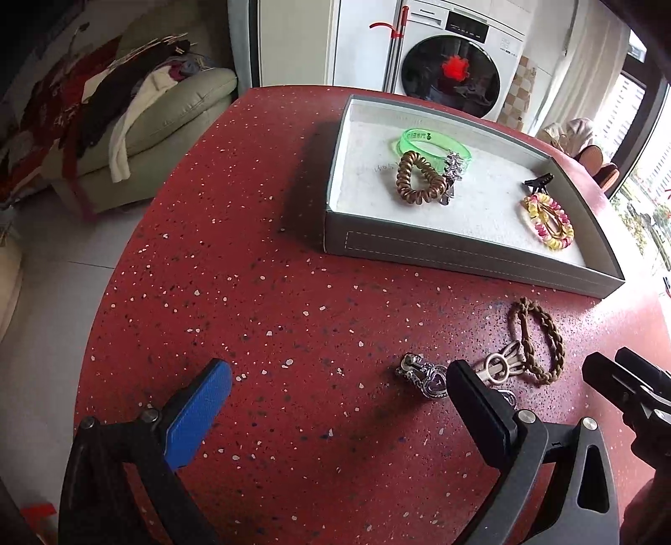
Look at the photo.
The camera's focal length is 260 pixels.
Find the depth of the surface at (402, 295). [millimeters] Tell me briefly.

146 millimetres or so.

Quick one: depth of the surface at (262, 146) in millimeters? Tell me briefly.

Somewhere near 224 millimetres.

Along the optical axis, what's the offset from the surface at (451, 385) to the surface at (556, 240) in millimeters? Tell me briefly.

Roughly 72 millimetres farther from the camera.

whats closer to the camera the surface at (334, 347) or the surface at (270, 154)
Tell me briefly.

I'd say the surface at (334, 347).

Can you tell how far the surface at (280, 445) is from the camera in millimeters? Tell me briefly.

102 millimetres, roughly.

